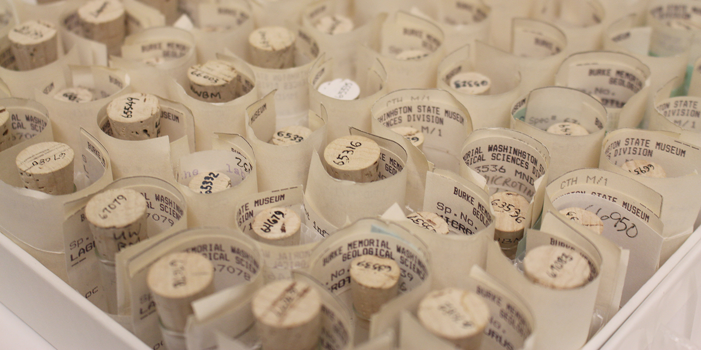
Q: I'd like to know which is nearer the camera: the round cork top near (454, 313) or the rolled paper label near (84, 242).
A: round cork top
Q: narrower than 4 centimeters, the paper label near (368, 244)?
A: yes
Q: In this picture, how far from the camera is the cork stopper near (179, 286) in cm? Number only.
A: 20.1
Q: Ignore everything else; how wide is the cork stopper near (179, 286) in cm? Number only.
A: 1.8
